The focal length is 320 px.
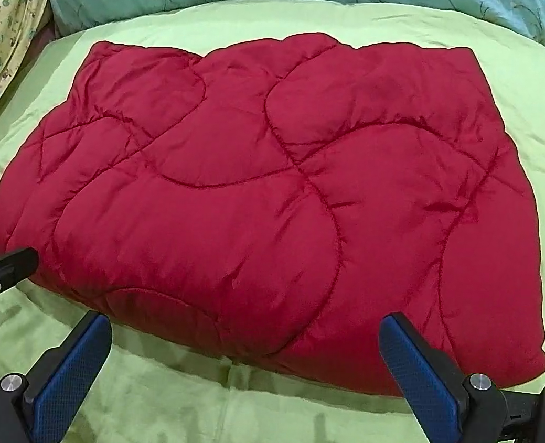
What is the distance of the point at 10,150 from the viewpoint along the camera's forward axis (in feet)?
1.386

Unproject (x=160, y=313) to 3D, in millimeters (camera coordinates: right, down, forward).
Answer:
(-67, 56, 183)

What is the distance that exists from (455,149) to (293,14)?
1.418 feet

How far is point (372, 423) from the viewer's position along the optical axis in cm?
17.4

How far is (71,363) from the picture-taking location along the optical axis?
0.072 meters

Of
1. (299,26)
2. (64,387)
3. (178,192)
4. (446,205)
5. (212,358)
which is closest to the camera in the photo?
(64,387)

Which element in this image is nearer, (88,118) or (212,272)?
(212,272)

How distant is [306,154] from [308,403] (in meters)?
0.168

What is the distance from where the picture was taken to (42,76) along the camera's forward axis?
0.548 meters

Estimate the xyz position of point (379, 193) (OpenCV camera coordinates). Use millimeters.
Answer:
(64, -17, 184)

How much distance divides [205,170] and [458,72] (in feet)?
0.773

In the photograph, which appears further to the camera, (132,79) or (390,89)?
(132,79)

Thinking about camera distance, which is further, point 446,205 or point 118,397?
point 118,397

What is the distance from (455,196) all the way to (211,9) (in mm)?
575

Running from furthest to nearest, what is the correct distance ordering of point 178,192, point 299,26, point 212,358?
point 299,26 > point 212,358 > point 178,192

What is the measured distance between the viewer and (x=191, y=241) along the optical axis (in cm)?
18.1

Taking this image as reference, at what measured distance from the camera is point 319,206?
0.612 ft

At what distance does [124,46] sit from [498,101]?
48.5cm

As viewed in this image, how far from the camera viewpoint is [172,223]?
18.9 cm

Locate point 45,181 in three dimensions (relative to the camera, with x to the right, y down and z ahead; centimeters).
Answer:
(-20.2, -3.6, 23.6)

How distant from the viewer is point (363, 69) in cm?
23.6

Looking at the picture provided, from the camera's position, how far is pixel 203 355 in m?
0.234

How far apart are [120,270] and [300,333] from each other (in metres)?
0.114
